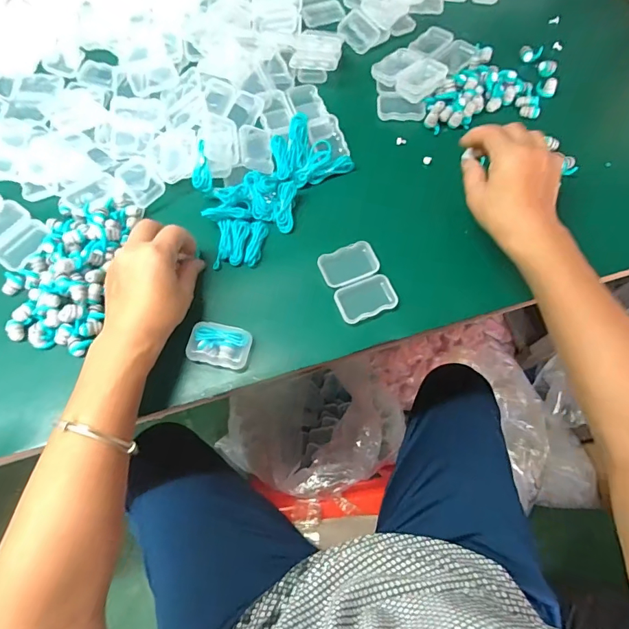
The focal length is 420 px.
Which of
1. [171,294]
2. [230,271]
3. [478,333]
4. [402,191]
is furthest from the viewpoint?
[478,333]

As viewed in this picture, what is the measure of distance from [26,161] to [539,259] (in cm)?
52.6

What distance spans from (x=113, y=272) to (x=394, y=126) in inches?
13.80

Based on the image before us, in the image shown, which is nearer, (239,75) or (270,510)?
(239,75)

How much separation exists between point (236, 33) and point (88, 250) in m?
0.324

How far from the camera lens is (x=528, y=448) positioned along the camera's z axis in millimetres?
827

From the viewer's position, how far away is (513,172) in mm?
350

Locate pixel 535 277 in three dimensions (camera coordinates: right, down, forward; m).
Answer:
(0.187, -0.032, 0.353)

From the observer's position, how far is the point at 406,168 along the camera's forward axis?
0.473 meters

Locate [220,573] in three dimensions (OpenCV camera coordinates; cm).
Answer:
(-11.3, 31.0, 50.2)

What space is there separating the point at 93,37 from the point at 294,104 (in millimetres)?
289

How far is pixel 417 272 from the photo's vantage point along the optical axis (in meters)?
0.428

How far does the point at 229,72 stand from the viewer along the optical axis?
48.0 cm

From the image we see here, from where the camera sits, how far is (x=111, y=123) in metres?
0.472

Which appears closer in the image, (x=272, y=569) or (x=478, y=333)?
(x=272, y=569)

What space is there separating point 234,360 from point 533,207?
288mm

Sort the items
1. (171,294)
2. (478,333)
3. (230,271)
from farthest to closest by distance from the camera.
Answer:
1. (478,333)
2. (230,271)
3. (171,294)

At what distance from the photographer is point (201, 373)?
37.9 centimetres

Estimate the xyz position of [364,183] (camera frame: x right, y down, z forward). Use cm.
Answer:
(5.6, -14.6, 46.7)

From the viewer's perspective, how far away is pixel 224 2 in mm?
540

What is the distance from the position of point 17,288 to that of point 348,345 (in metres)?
0.327

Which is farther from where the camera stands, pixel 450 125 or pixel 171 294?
pixel 450 125

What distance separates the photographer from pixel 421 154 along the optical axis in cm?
47.7
